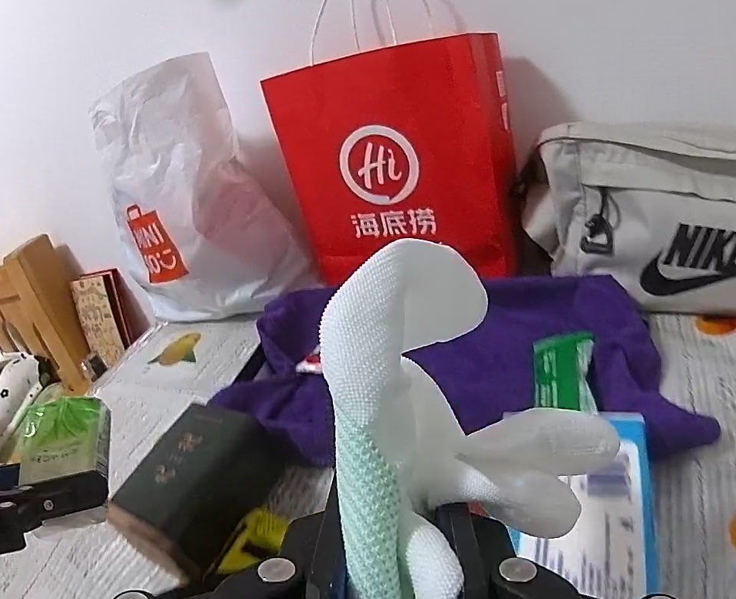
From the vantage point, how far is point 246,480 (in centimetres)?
31.3

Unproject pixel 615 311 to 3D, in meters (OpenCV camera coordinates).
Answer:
(0.208, 0.006, 0.364)

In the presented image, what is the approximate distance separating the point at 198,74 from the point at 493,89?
1.024 ft

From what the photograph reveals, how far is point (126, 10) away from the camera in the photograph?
23.23 inches

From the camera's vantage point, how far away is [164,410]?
465 mm

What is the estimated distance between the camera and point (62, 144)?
0.778 metres

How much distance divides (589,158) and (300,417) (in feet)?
1.166

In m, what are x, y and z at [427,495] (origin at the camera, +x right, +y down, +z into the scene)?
(0.013, 0.042, 0.095)

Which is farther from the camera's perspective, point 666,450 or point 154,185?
point 154,185

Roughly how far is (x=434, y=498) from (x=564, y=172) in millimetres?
406

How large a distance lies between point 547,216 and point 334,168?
22.8cm

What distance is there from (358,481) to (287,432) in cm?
27.5

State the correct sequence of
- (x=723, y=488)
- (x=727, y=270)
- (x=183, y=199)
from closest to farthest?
(x=723, y=488) → (x=727, y=270) → (x=183, y=199)

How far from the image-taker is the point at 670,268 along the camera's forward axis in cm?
37.7

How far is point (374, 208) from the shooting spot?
1.641ft

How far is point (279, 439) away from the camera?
1.132 feet

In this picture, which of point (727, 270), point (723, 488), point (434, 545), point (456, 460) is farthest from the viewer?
point (727, 270)

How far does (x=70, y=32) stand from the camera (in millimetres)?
639

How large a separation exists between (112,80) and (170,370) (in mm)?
522

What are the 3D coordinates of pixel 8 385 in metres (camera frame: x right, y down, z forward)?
(-1.007, 0.198, 1.030)

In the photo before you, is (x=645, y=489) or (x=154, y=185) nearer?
(x=645, y=489)

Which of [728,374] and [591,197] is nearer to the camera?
[728,374]

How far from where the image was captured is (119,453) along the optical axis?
0.420m
